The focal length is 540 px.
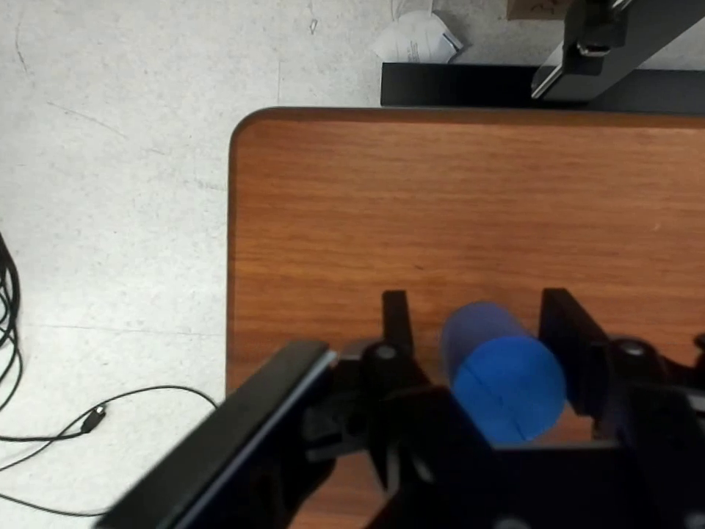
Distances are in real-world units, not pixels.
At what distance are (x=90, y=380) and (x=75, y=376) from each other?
31 mm

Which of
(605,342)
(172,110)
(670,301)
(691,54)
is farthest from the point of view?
(172,110)

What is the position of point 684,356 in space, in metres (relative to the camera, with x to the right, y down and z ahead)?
(0.126, 0.035, 0.197)

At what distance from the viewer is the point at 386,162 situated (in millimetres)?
202

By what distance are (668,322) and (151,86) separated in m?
0.977

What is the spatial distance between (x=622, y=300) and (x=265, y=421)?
0.504 feet

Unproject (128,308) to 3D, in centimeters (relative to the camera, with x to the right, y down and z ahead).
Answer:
(-41.3, 8.1, 103.1)

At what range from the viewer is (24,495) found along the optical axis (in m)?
1.091

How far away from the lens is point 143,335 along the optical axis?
1.031m

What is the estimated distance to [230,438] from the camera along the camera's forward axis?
0.096 m

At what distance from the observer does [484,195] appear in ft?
0.653

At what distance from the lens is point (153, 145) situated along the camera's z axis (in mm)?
994

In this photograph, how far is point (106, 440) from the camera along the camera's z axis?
1059 mm

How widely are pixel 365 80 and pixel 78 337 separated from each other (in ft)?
2.329

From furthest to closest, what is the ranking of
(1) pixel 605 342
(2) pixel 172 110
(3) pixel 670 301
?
(2) pixel 172 110, (3) pixel 670 301, (1) pixel 605 342

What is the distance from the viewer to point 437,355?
0.687 ft

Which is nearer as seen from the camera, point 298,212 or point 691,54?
point 298,212

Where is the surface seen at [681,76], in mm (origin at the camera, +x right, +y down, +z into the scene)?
(524, -300, 823)

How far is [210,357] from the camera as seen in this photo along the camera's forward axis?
1.017m

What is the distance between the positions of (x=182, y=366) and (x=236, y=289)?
870mm

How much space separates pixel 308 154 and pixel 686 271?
148 mm

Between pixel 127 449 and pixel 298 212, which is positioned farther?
pixel 127 449

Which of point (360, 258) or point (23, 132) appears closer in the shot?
point (360, 258)
